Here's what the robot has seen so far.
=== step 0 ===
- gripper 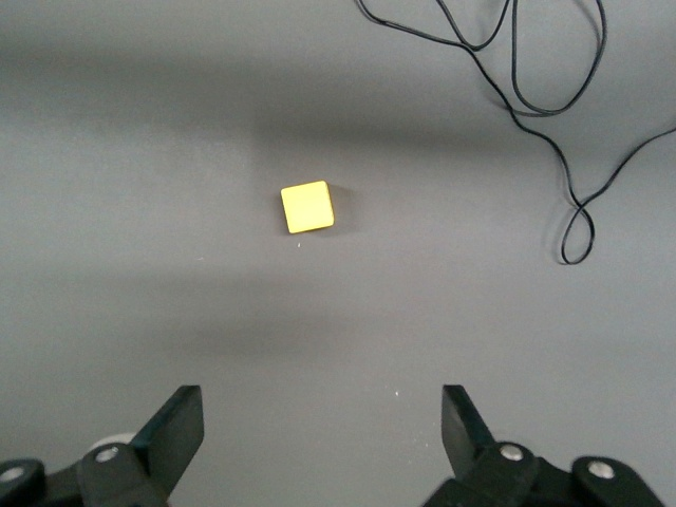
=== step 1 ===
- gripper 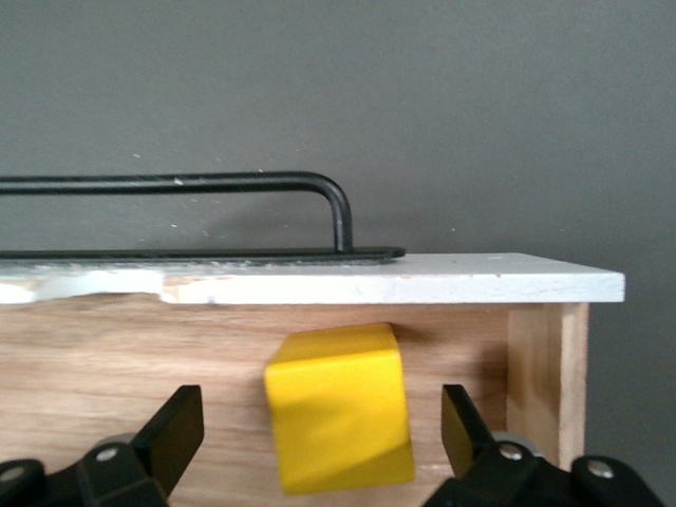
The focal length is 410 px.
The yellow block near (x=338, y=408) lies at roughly 6.0 inches from the camera.
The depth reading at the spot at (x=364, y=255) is 6.2 inches.
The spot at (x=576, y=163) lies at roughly 11.7 inches from the camera.
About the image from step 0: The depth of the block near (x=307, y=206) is 18.1 inches.
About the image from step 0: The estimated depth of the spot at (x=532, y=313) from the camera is 20.6 inches.
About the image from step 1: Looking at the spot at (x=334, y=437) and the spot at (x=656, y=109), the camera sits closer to the spot at (x=334, y=437).
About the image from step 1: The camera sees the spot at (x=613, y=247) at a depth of 11.9 inches.
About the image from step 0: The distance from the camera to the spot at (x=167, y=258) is 20.2 inches.
